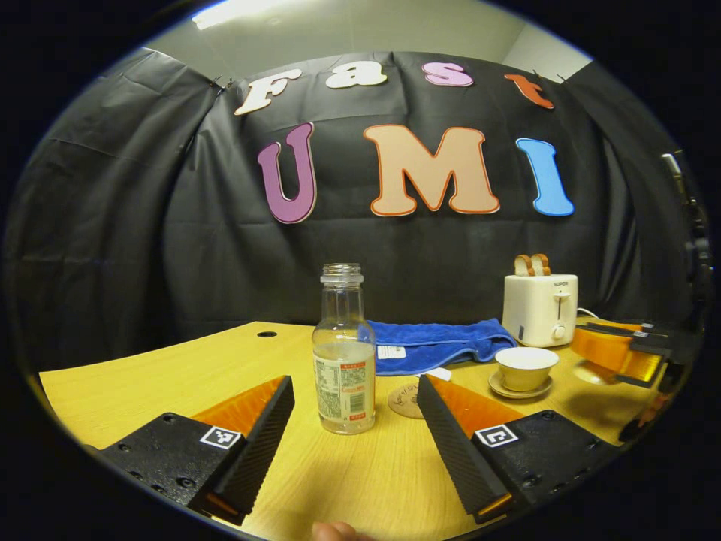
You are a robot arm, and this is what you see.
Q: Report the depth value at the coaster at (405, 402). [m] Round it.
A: 0.26 metres
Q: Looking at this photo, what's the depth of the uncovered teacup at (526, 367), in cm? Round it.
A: 21 centimetres
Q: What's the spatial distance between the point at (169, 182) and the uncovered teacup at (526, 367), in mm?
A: 1144 millimetres
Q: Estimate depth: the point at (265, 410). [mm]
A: 95 millimetres
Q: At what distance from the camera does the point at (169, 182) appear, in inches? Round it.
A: 25 inches
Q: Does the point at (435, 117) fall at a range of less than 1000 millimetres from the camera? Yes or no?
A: yes
